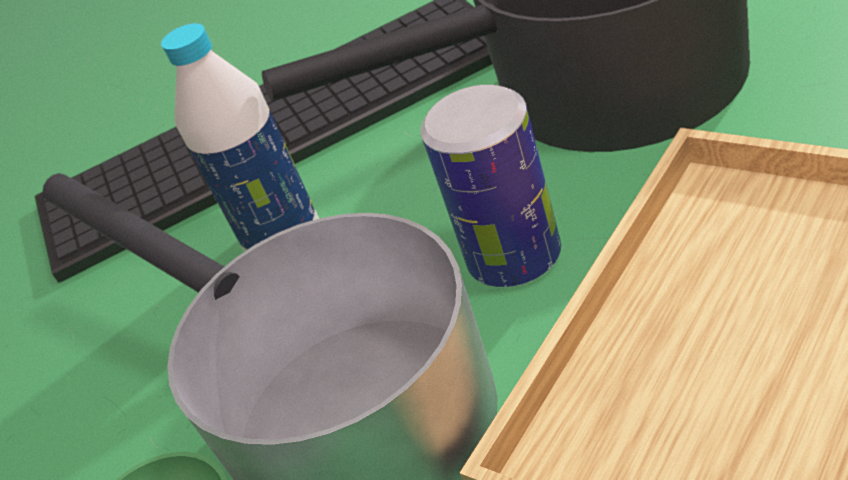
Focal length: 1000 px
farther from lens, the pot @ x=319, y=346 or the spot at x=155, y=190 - The spot at x=155, y=190
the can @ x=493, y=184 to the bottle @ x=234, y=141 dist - 19.0 centimetres
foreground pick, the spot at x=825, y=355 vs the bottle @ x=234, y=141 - The spot at x=825, y=355
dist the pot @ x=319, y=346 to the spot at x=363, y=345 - 3.2 centimetres
